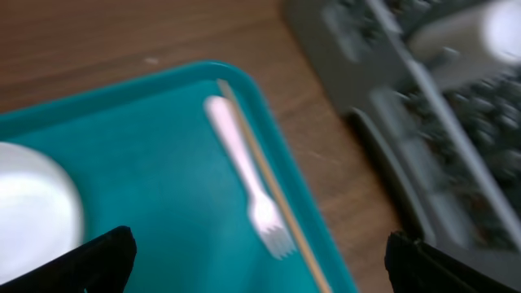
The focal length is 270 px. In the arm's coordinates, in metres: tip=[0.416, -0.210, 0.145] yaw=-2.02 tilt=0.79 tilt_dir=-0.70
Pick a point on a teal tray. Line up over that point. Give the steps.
Teal tray: pixel (125, 133)
Where the gripper would land: (219, 233)
Error right in the image ≈ -0.089 m
Error up in the image ≈ 0.085 m
Image right, in the arm's axes = (cos(yaw), sin(yaw)) = (cos(-2.02), sin(-2.02)) = (-0.434, -0.901)
Image up, in the arm's axes = (-sin(yaw), cos(yaw)) = (0.901, -0.434)
Move = error right × image right + error up × image up = -0.089 × (-0.434, -0.901) + 0.085 × (0.901, -0.434) = (0.115, 0.043) m
Target = tip + move = (0.416, -0.210) + (0.115, 0.043) = (0.531, -0.167) m
Length of the move = √(0.115² + 0.043²) = 0.123 m
Lined up before moving (within 0.02 m)? 0.123 ≥ 0.02, so no
